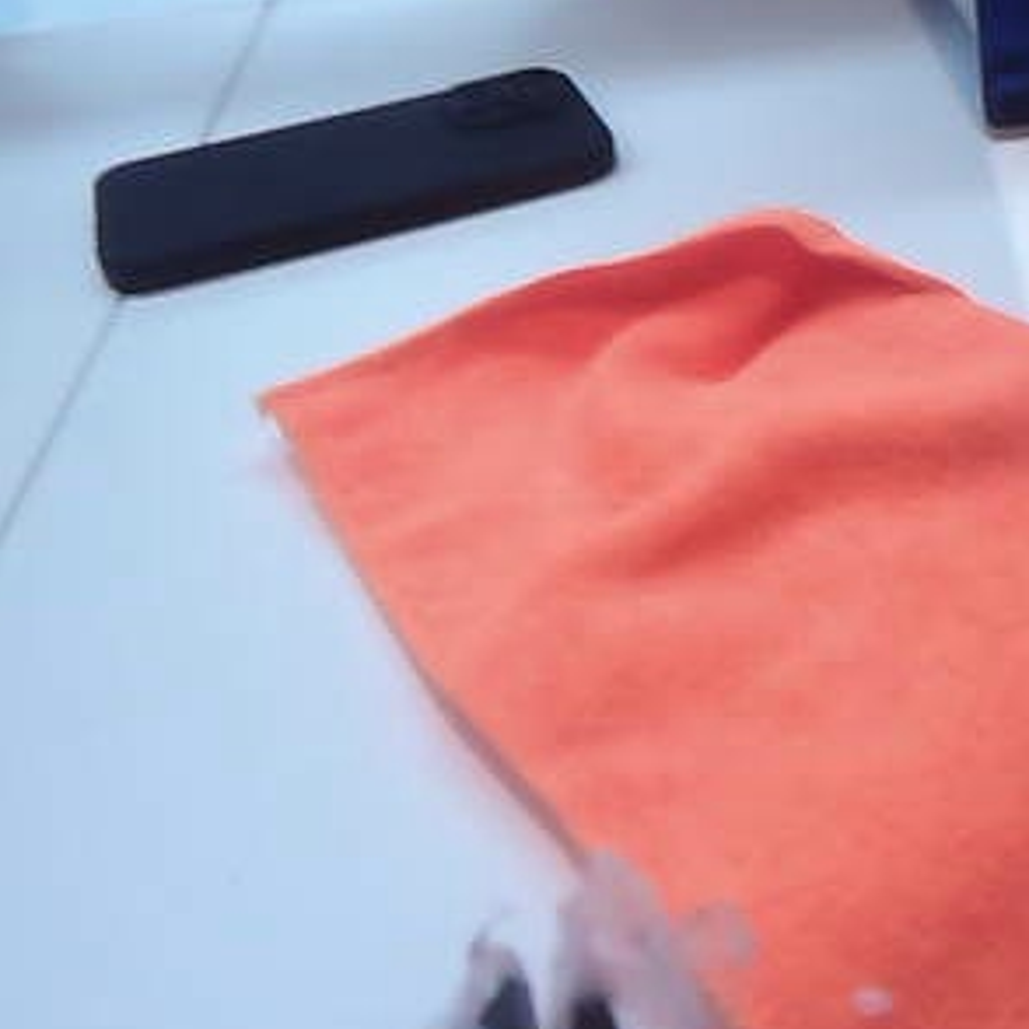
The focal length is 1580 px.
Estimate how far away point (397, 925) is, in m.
0.269
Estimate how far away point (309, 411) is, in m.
0.388
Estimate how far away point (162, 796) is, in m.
0.301
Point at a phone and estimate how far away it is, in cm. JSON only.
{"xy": [222, 208], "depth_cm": 49.6}
